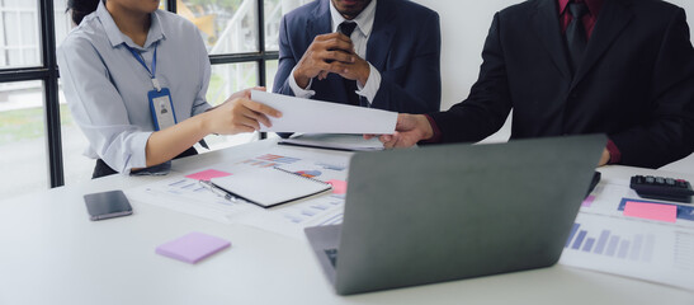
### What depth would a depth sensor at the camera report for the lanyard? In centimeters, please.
Roughly 179.6 centimeters.

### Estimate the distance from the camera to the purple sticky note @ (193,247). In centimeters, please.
Roughly 113.0 centimeters.

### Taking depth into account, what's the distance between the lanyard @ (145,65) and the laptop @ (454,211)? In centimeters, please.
Roughly 102.4 centimeters.

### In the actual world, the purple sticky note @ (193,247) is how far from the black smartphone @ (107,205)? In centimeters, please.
Roughly 23.6 centimeters.

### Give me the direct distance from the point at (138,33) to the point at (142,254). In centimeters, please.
Roughly 85.2 centimeters.

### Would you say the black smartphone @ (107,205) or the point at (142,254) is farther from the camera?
The black smartphone @ (107,205).

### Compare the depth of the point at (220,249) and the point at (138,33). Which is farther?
The point at (138,33).

